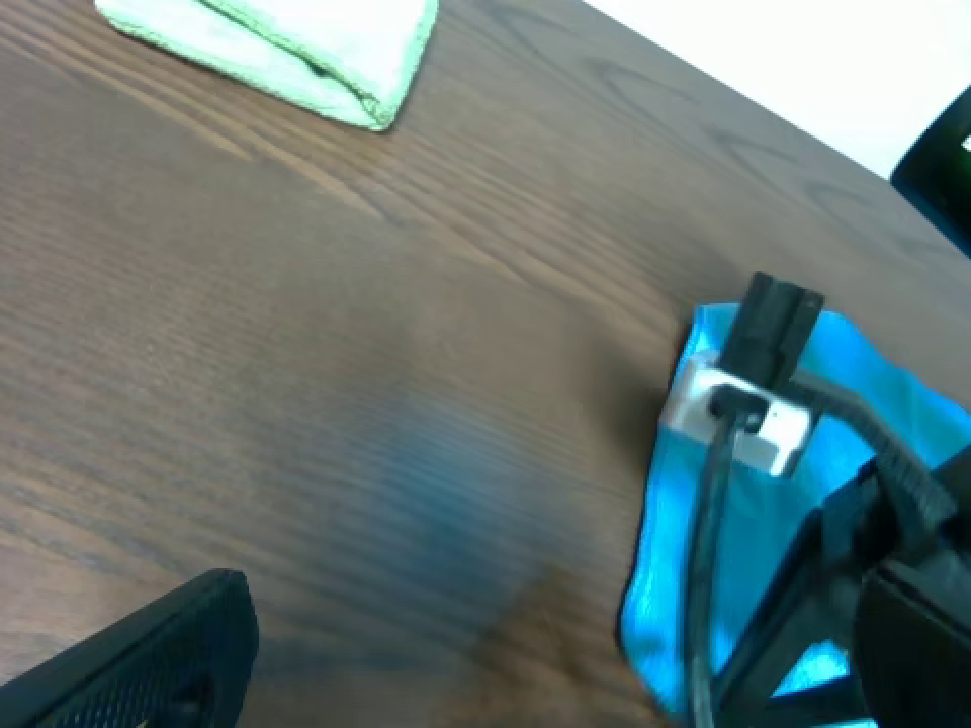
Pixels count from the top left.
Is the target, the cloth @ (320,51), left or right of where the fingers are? left
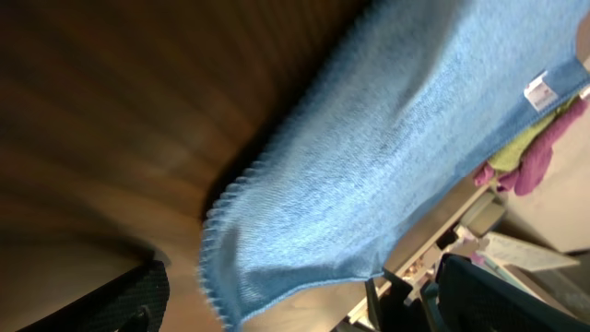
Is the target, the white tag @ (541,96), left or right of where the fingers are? right
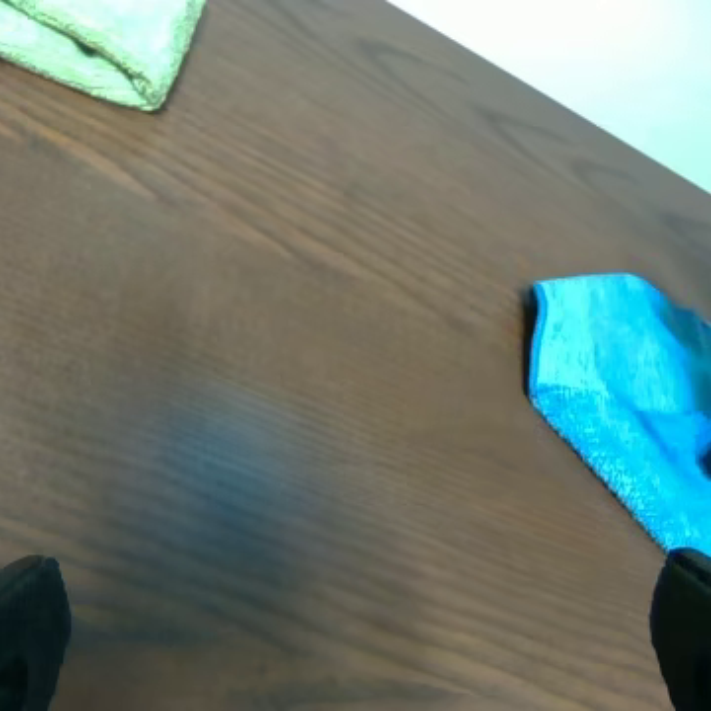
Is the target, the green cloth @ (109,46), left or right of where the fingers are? left
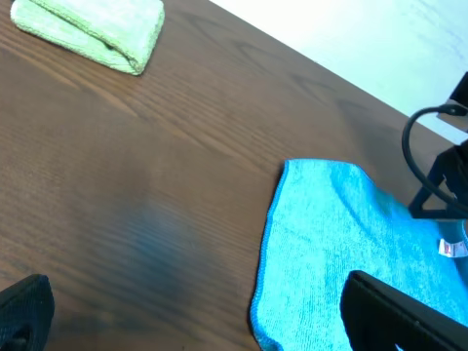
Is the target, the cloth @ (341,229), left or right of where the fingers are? right
